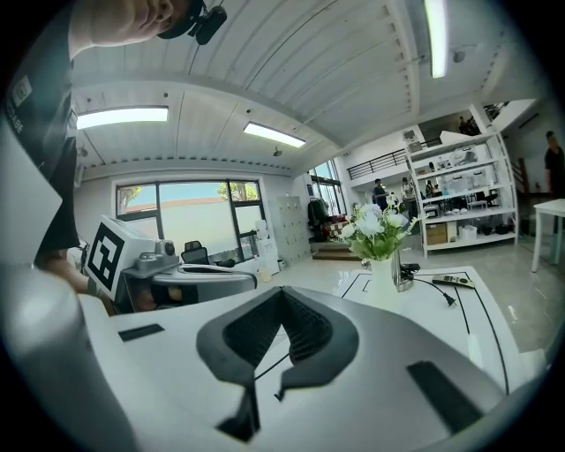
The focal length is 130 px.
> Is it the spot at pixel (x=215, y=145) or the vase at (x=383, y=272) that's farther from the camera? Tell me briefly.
The spot at pixel (x=215, y=145).
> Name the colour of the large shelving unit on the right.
white
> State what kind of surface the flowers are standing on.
a white table
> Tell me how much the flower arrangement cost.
I can't tell what the flower arrangement cost from the photo.
